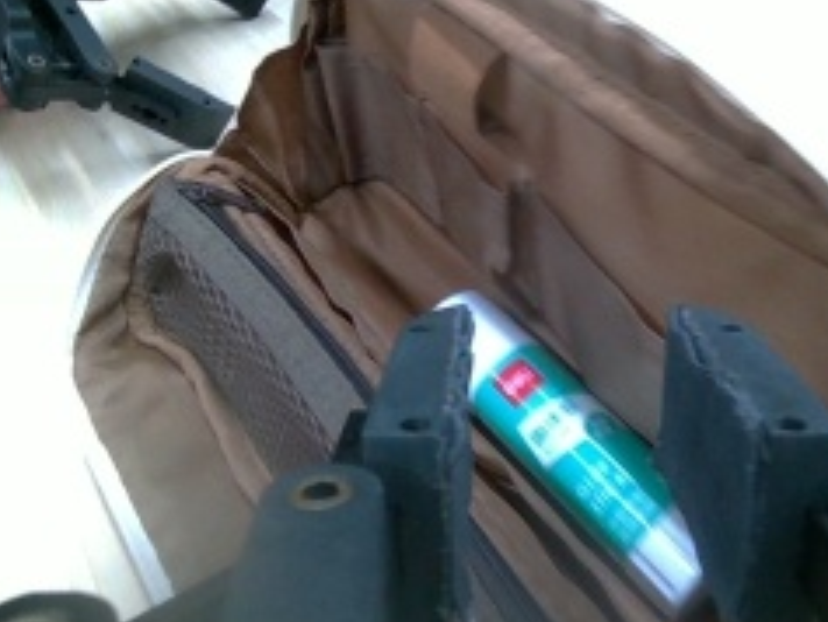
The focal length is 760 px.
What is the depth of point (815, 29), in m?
0.315
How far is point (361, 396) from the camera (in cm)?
16.8
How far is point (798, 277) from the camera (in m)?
0.121
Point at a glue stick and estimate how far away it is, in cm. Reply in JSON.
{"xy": [557, 428], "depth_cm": 17.4}
